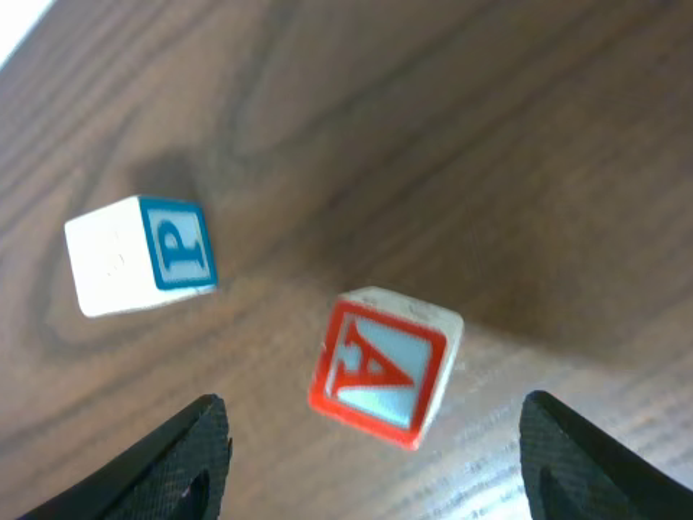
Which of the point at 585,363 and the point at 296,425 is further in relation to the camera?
the point at 296,425

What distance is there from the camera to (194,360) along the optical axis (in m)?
0.170

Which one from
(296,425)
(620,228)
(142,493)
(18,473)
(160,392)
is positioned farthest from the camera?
(18,473)

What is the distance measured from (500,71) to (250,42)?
0.084 m

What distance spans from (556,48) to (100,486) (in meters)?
0.141

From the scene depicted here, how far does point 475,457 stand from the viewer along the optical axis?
5.30 inches

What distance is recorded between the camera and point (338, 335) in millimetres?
116

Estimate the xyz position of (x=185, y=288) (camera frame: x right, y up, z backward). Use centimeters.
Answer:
(-5.0, -0.9, -14.9)

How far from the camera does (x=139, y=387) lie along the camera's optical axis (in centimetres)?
18.0

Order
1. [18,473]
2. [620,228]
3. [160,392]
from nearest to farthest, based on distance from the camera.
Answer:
[620,228] → [160,392] → [18,473]

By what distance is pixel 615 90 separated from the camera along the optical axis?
0.120 m

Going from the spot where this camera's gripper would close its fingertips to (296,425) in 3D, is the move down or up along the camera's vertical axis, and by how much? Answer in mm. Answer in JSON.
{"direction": "down", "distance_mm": 20}

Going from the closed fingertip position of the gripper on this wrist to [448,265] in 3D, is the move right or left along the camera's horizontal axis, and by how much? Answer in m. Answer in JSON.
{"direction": "right", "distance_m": 0.026}

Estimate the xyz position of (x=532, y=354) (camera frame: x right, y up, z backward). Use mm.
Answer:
(52, -26, -128)

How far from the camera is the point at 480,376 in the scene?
134mm

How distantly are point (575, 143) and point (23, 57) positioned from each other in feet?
0.713

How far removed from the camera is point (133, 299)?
0.467ft

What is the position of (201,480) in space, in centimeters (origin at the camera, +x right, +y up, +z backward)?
(-2.6, -4.0, -8.7)

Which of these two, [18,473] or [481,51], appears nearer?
[481,51]

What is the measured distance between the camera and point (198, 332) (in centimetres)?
16.9

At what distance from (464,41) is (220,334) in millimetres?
123

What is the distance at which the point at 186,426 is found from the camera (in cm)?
8.2

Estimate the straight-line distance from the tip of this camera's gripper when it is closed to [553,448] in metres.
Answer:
0.037

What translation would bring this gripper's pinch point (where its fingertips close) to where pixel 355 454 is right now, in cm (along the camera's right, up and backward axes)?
(-0.1, -2.7, -5.3)

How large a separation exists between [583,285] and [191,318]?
12.9cm

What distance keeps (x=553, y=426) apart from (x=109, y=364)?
0.168 m

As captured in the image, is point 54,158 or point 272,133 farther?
point 54,158
